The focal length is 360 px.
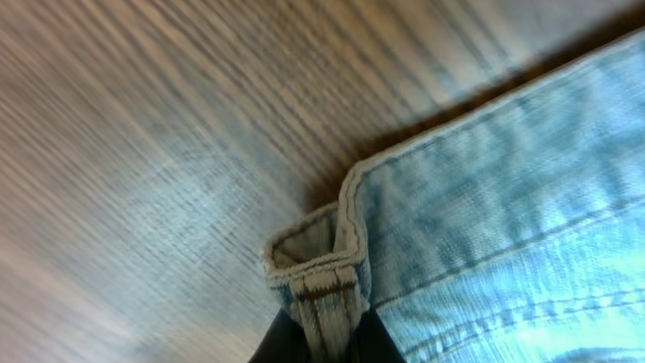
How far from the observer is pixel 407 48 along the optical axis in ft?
0.310

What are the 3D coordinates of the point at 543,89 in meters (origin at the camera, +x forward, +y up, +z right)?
(0.093, 0.024, 0.059)

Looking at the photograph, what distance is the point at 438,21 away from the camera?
0.301ft

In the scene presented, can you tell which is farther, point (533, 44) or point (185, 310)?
point (185, 310)

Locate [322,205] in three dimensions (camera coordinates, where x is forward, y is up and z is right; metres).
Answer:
(0.113, -0.007, 0.000)

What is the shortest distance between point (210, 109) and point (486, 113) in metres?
0.078

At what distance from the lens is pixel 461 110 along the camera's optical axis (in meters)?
0.099

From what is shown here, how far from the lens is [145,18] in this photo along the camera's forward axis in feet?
0.320

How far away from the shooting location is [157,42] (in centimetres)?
9.9

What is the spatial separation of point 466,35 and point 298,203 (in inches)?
2.63

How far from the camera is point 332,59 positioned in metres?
0.097

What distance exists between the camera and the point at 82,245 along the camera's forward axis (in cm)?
12.5

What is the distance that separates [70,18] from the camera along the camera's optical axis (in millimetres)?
99

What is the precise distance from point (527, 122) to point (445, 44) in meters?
0.031

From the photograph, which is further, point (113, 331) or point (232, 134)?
point (113, 331)

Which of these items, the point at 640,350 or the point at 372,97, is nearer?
the point at 372,97

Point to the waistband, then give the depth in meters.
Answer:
[330, 311], 0.071 meters
